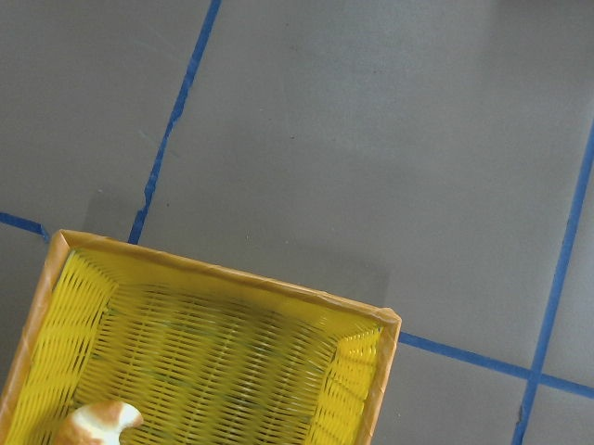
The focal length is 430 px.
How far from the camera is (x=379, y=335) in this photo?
351 mm

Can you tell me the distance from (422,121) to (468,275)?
15.7 centimetres

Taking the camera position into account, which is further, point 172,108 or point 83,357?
point 172,108

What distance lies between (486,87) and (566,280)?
8.08 inches

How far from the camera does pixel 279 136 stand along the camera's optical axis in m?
0.42

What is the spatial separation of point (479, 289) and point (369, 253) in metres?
0.11

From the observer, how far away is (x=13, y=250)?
409 mm

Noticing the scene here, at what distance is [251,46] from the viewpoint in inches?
17.03

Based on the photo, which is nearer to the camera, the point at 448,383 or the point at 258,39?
the point at 448,383

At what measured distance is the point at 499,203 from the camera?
16.55 inches

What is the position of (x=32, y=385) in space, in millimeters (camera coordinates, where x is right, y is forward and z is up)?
(-209, 337, -130)

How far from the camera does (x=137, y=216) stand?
414 millimetres

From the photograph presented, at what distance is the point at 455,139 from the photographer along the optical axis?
0.43 meters

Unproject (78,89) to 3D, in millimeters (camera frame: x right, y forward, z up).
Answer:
(-218, 426, 131)

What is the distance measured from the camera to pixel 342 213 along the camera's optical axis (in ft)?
1.37

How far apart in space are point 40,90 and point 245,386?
351 mm

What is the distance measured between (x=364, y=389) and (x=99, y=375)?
23.6 cm

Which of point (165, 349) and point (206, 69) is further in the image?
point (206, 69)

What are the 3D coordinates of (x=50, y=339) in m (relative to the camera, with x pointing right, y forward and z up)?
(-0.200, 0.346, -0.096)

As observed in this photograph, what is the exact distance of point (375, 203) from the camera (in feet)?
1.37

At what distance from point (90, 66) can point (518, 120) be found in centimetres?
43.1
